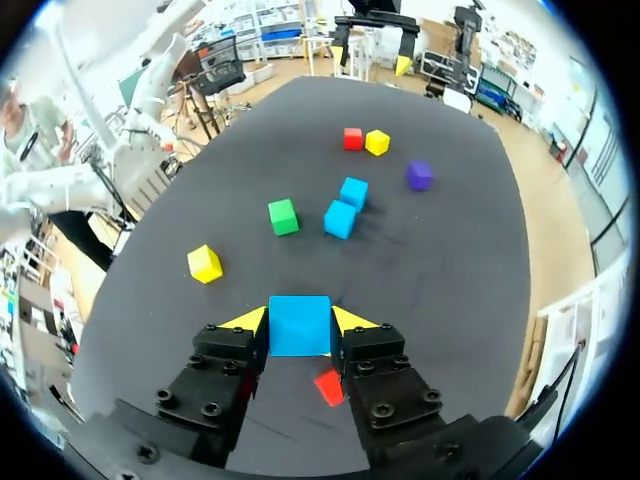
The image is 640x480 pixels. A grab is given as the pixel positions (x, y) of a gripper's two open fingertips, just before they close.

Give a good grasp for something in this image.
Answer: [[266, 225], [304, 216]]

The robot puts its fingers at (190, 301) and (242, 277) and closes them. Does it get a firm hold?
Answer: No

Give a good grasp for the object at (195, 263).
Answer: [[183, 275], [237, 261]]

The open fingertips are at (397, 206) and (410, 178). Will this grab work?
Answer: No

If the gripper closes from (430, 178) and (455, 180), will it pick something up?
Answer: No

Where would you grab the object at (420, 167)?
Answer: [[399, 179], [436, 178]]

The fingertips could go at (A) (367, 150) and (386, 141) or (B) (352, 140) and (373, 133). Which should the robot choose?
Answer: A

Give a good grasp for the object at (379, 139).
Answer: [[363, 135], [391, 158]]

